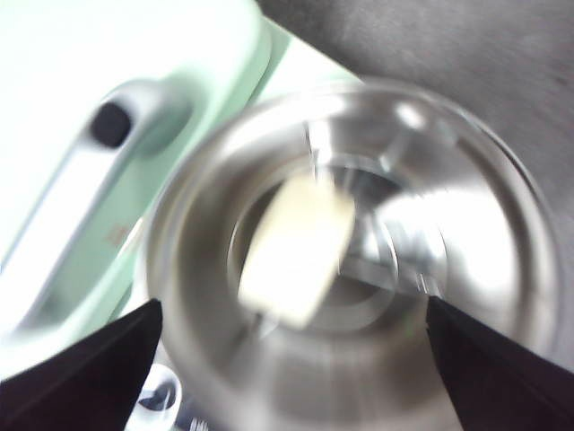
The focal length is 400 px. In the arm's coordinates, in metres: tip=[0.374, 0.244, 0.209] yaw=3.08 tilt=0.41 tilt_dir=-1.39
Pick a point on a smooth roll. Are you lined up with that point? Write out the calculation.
Smooth roll: pixel (296, 247)
Going straight down, the gripper lands at: (307, 286)
Error right in the picture ≈ -0.005 m
Error up in the picture ≈ 0.017 m
Picture right, in the arm's axes = (cos(yaw), sin(yaw)) = (cos(3.08), sin(3.08)) = (-0.998, 0.062)
Picture up, in the arm's axes = (-sin(yaw), cos(yaw)) = (-0.062, -0.998)
Move = error right × picture right + error up × picture up = -0.005 × (-0.998, 0.062) + 0.017 × (-0.062, -0.998) = (0.004, -0.017) m
Goal = tip + move = (0.374, 0.244) + (0.004, -0.017) = (0.378, 0.227) m
Distance to move = √(0.004² + (-0.017)²) = 0.017 m
Lined up (within 0.02 m)? 0.017 < 0.02, so yes
